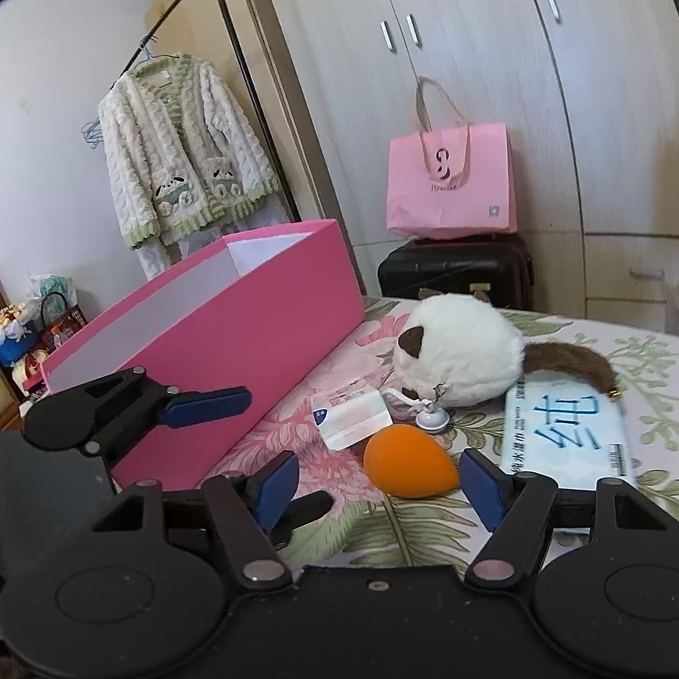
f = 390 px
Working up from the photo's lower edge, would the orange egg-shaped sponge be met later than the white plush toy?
no
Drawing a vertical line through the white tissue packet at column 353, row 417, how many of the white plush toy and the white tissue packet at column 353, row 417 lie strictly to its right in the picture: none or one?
one
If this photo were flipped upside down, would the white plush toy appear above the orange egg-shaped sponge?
no
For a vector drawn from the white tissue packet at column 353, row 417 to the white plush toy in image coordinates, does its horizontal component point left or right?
right
